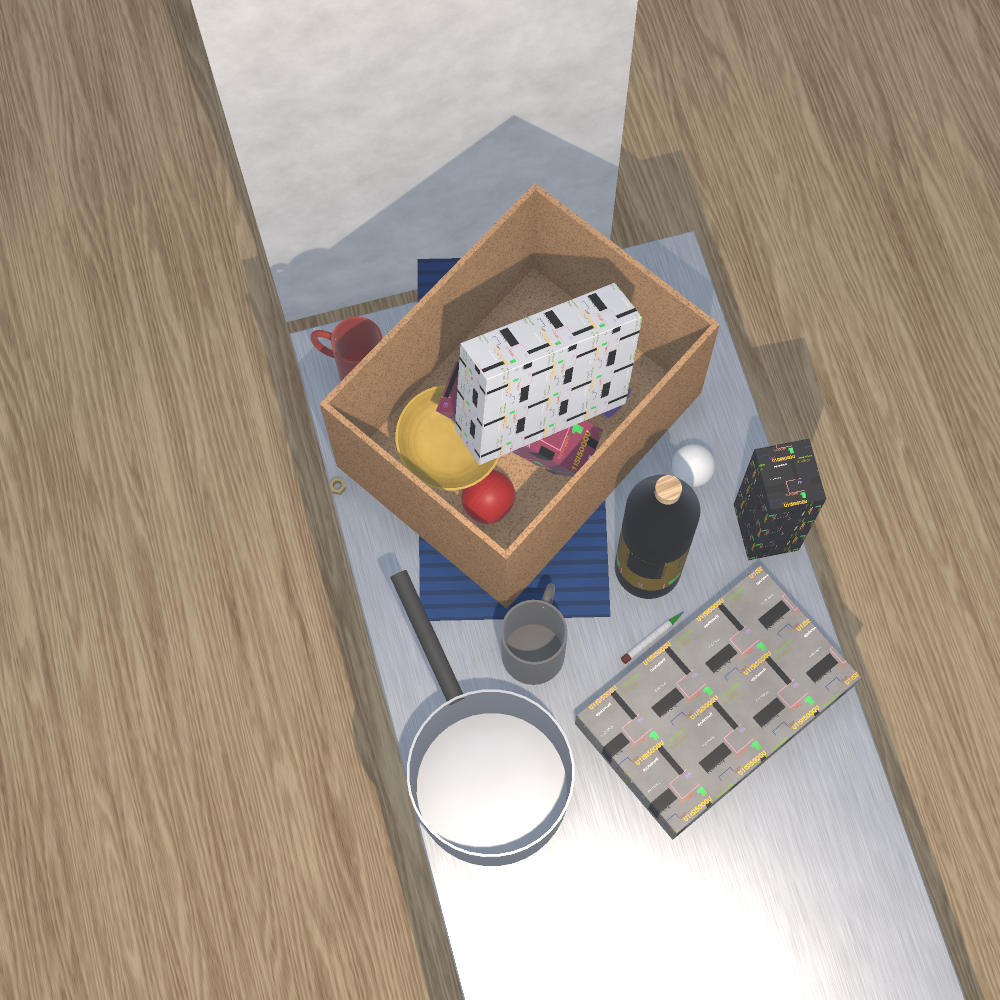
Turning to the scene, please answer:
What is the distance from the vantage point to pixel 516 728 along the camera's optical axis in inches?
85.35

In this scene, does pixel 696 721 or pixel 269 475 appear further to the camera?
pixel 269 475

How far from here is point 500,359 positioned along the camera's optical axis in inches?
77.15

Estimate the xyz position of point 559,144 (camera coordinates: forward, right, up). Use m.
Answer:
(2.732, 0.095, 0.566)

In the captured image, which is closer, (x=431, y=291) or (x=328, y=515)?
(x=431, y=291)

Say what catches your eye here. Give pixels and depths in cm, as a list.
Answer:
- pen [649, 639]: 219.8 cm
- mug [534, 640]: 220.5 cm

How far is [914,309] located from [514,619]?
1248 millimetres

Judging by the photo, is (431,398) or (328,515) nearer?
(431,398)

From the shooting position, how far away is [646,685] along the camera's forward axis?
6.991 feet

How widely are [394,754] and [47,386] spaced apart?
0.901 meters

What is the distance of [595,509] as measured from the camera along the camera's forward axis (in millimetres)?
2259

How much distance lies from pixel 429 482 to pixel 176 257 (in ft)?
3.630

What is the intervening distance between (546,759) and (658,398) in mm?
473

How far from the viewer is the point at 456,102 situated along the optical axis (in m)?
2.535

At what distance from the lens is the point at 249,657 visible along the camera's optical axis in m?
2.854

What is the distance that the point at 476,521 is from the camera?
87.57 inches

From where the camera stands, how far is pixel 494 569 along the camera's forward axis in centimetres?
209.6

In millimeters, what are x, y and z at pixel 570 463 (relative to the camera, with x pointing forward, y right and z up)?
(2185, 90, 46)
